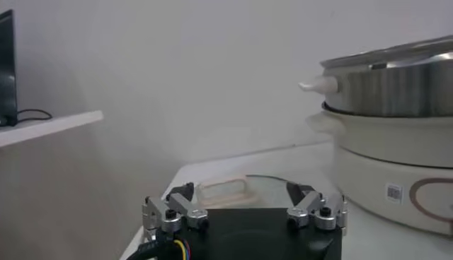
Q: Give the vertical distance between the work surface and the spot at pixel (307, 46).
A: It's 260 millimetres up.
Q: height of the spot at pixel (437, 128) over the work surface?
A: It's 137 millimetres up.
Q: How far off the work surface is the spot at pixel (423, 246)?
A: Its height is 0 millimetres.
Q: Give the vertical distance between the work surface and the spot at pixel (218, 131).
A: It's 79 millimetres up.
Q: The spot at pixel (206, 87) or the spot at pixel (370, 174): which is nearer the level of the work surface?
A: The spot at pixel (370, 174) is lower.
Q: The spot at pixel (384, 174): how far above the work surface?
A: It's 74 millimetres up.
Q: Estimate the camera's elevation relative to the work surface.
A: It's 228 millimetres up.
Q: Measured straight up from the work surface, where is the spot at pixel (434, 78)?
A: It's 188 millimetres up.
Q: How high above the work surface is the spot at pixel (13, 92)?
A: It's 277 millimetres up.
